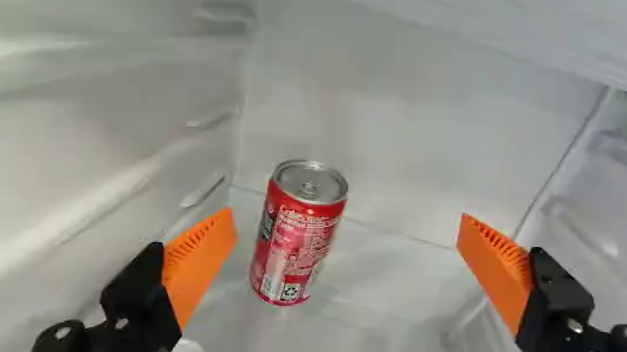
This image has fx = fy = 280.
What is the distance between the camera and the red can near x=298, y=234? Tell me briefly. The red can near x=298, y=234 appears at a camera distance of 7.5 inches.
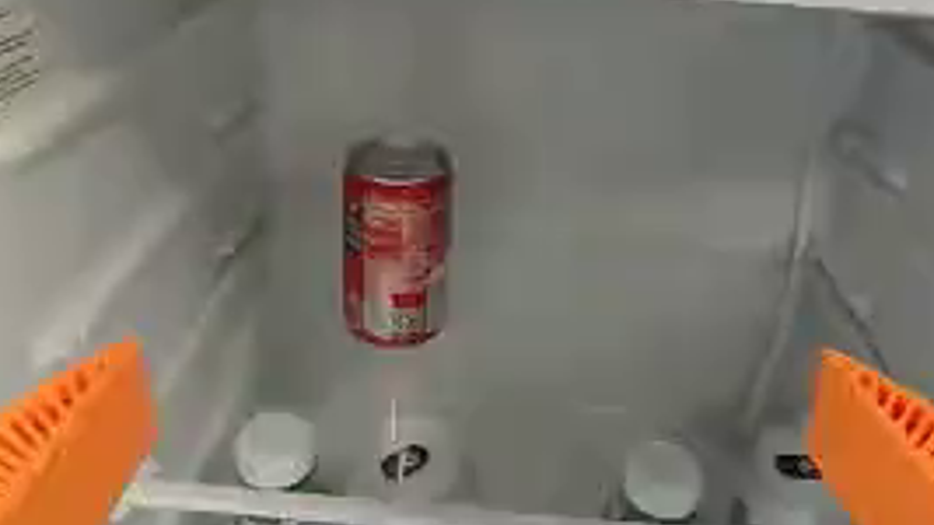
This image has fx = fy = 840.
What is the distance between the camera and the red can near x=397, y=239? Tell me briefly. The red can near x=397, y=239 appears at a camera distance of 16.9 inches.
